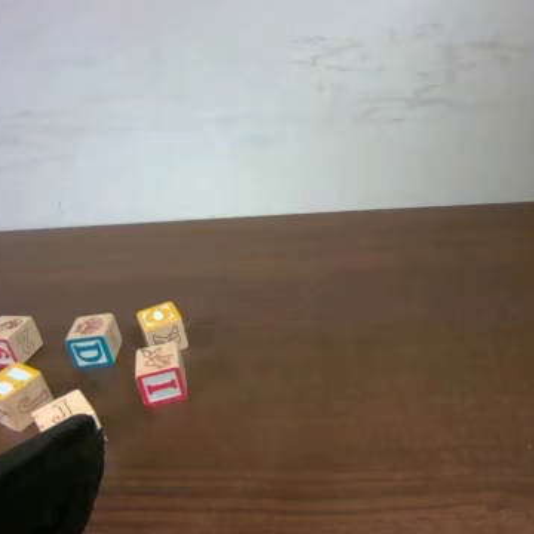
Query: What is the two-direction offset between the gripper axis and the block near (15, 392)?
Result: 211 millimeters left, then 139 millimeters down
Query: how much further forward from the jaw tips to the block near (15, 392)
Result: 182 millimeters
